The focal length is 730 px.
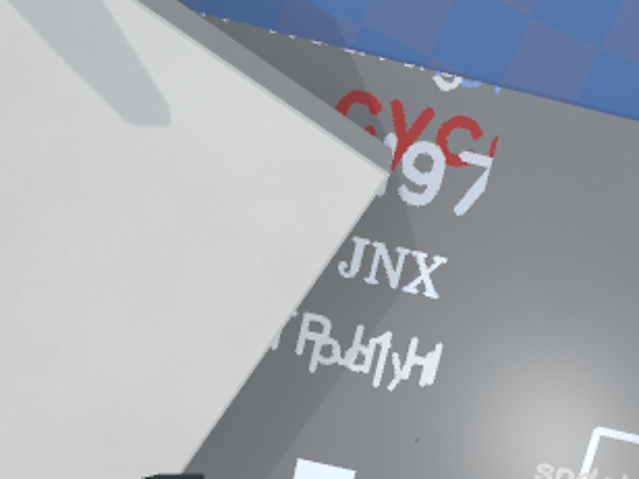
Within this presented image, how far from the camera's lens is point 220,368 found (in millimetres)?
174

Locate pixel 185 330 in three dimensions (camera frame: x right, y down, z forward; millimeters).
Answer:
(-30, 21, 173)

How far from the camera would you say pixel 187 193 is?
166 mm

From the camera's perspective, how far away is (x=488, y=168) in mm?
211

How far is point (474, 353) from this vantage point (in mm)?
224

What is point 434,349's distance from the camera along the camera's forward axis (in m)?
0.225

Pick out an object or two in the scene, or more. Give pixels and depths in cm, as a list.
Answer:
- box (69,216): 17.0 cm

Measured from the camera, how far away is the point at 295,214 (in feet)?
0.538

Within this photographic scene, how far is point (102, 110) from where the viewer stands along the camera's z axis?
0.536 feet

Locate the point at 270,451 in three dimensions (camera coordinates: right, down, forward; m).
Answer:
(-0.015, 0.067, 0.239)

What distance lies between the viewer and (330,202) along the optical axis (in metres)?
0.163
